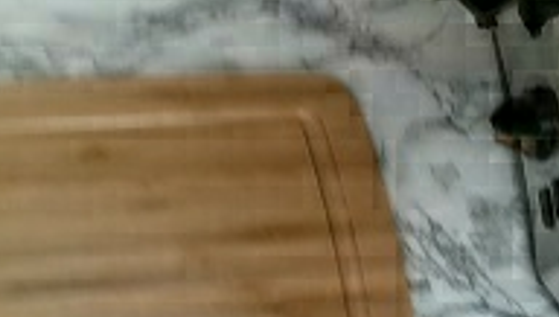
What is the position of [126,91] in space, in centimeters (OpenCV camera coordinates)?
(-6.0, -2.6, 36.3)

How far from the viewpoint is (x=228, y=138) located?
1.184 ft

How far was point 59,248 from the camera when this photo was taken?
1.130ft

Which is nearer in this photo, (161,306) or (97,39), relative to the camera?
(161,306)

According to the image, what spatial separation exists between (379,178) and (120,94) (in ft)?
0.356

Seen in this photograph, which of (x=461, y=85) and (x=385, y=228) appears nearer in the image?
(x=385, y=228)

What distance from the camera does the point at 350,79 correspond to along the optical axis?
39.1 centimetres

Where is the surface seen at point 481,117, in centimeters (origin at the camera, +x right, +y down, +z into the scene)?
(8.9, -1.8, 39.0)

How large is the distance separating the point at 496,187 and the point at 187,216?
0.133m

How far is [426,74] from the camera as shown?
394 millimetres

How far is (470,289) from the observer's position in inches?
14.56

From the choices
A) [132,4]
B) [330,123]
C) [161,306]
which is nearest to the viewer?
[161,306]

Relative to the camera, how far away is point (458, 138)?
1.270 feet

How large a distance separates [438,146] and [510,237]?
5.0cm

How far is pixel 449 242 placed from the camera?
1.229ft

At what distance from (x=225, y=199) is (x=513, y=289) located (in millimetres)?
127

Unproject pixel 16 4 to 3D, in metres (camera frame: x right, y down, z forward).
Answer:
(-0.110, -0.065, 0.390)

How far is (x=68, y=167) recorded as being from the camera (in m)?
0.353

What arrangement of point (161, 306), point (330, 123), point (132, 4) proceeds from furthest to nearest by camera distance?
point (132, 4)
point (330, 123)
point (161, 306)

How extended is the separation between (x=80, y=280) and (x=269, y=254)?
71mm

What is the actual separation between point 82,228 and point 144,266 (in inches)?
1.07

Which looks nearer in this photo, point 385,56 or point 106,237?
point 106,237

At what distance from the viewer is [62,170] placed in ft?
1.157
